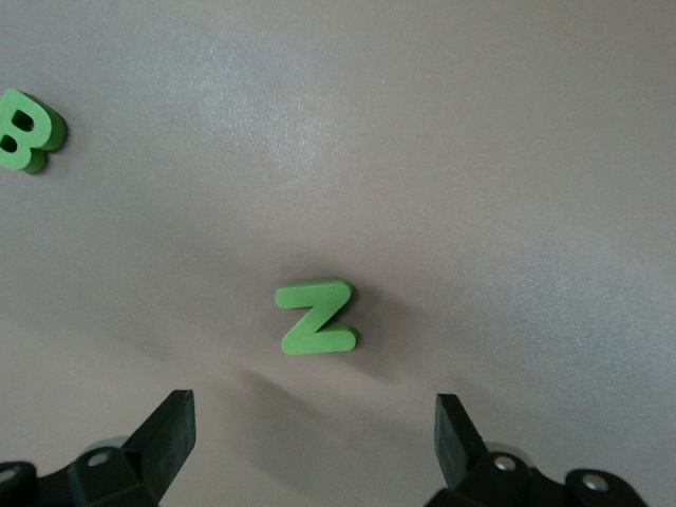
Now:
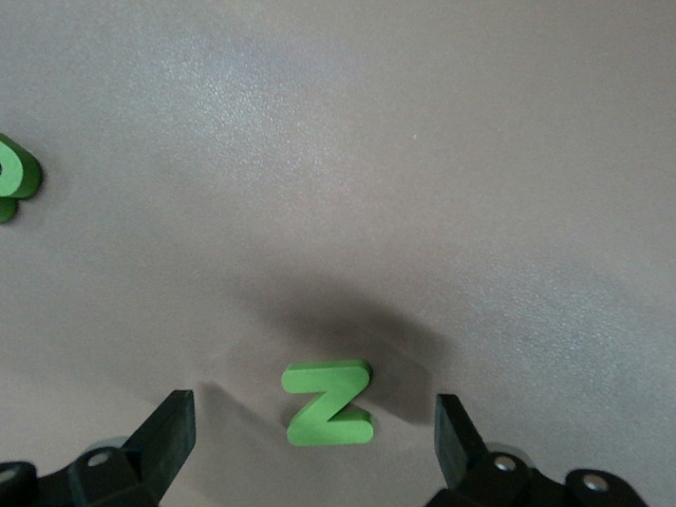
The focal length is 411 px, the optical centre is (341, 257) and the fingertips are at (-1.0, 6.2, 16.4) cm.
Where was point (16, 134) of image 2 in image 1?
[44, 95]
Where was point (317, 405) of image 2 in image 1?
[306, 318]
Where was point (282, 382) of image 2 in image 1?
[276, 300]
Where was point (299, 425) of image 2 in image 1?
[291, 336]
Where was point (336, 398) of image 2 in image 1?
[323, 310]
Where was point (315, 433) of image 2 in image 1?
[305, 343]
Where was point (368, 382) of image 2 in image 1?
[350, 297]
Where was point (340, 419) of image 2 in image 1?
[327, 330]
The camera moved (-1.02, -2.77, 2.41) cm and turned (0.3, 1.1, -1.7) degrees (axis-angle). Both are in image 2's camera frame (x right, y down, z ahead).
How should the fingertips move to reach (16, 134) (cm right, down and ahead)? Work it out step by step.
Same point in image 1: (44, 95)
Lens distortion: small
With the camera's turn undone = (44, 95) rotated by (-0.3, -1.1, 1.7) degrees = (37, 86)
Disparity in y = 86 - 134 = -48 px
Pixels from centre = 86 - 257 = -171 px
Depth = (focal length * move down - pixels from centre * move ahead) / disparity = (411 * (-2.77) - (-171) * 2.41) / (-48) = (-1138.47 - (-412.11)) / (-48) = -726.36 / (-48) = 15.1 cm
Right of the camera ≈ -12.1 cm
Down from the camera ≈ -4.6 cm
From the fingertips = (right, down, depth) - fingertips = (-12.1, -4.6, 15.1) - (-1.0, 6.2, 16.4) = (-11.1, -10.8, -1.3) cm
Would the fingertips close on that exact spot? no
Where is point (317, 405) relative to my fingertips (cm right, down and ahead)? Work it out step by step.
Same point in image 1: (306, 318)
Lens distortion: small
With the camera's turn undone = (306, 318) rotated by (-0.3, -1.1, 1.7) degrees = (296, 319)
Disparity in y = 319 - 405 = -86 px
Pixels from centre = 319 - 257 = 62 px
Depth = (focal length * move down - pixels from centre * move ahead) / disparity = (411 * (-2.77) - 62 * 2.41) / (-86) = (-1138.47 - 149.42) / (-86) = -1287.89 / (-86) = 15.0 cm
Right of the camera = (x - centre x) * depth / focal length = (317 - 341) * 15.0 / 411 = -0.9 cm
Down from the camera = (y - centre y) * depth / focal length = (405 - 257) * 15.0 / 411 = 5.4 cm
From the fingertips = (right, down, depth) - fingertips = (-0.9, 5.4, 15.0) - (-1.0, 6.2, 16.4) = (0.1, -0.8, -1.4) cm
Would the fingertips close on that exact spot? yes
